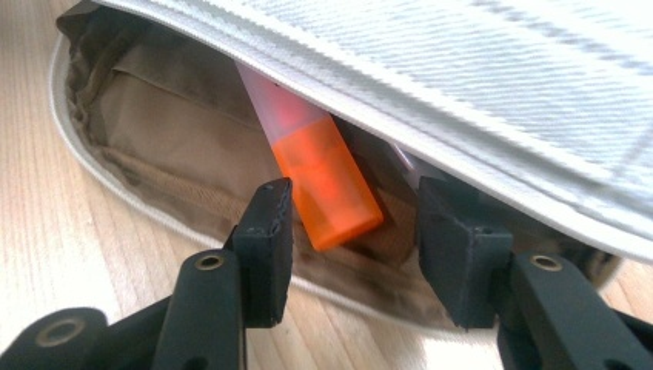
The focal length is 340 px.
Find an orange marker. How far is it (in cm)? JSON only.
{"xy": [327, 181], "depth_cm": 10.0}
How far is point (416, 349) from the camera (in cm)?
11.5
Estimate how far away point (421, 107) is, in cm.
6.8
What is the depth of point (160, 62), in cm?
15.4
